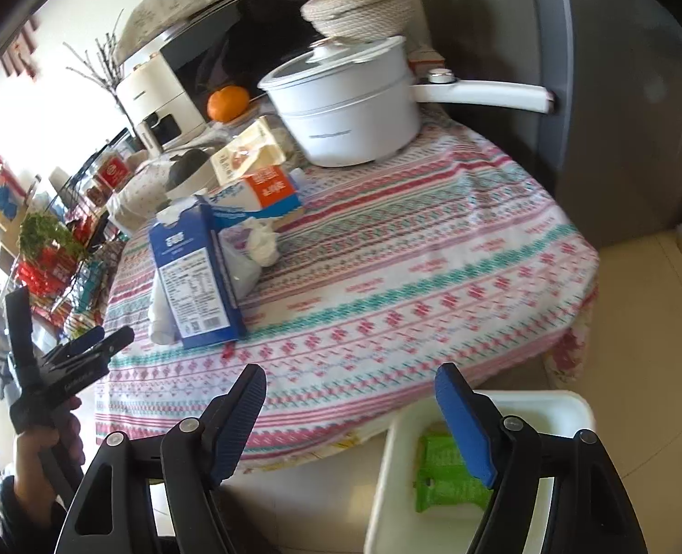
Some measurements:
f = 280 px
does the green packet near [446, 481] exceed 140 millimetres in distance from the camera

Yes.

Tell me the distance between the camera and pixel [396, 467]. I need it in millimeters. A rough figure will do.

I'd say 244 millimetres.

Report the depth value at the white bin near [395, 499]. I need it in millimeters. A rough figure will do.

Maybe 239 millimetres.

What's the distance from my viewpoint to pixel [312, 333] (millimeters)? A rough figure will do.

287 millimetres or so.

Could you figure out which of pixel [322, 436] and pixel [181, 141] is farther away?

I think pixel [181, 141].

Where along the depth axis is pixel [217, 244], counting from the camera (millimeters)? A rough figure will do.

I'd estimate 300 millimetres.

Pixel [288, 289] is how far from the camera (millimeters)? A rough figure will do.

Around 333 millimetres.

